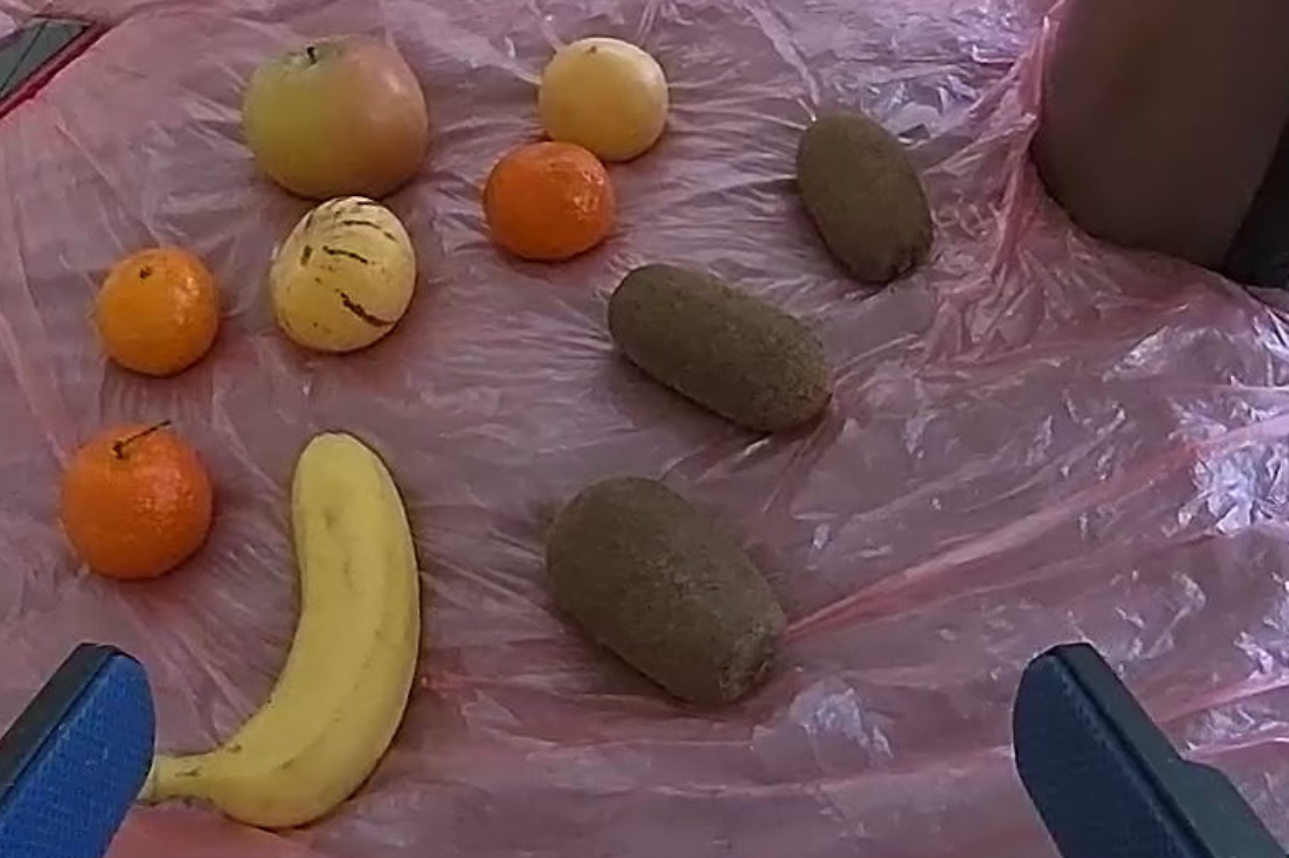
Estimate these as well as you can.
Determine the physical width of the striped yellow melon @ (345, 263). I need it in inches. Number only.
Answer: 2.0
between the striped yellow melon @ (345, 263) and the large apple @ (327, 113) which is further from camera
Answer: large apple
